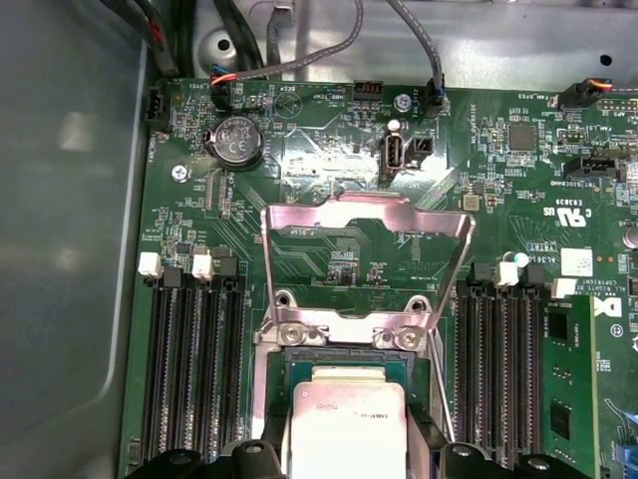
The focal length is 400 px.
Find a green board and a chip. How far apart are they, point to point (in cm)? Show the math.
Green board: at (322, 135), depth: about 17.1 cm
Chip: at (521, 134), depth: about 17.0 cm
Difference in the image plane: about 8.7 cm
Depth difference = 17.1 - 17.0 = 0.1 cm
Total distance = sqrt(difference in the image plane^2 + depth difference^2) = sqrt(8.7^2 + 0.1^2) = 8.7 cm
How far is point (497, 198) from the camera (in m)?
0.17
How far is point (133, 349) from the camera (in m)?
0.16
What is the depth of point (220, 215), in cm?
16.7
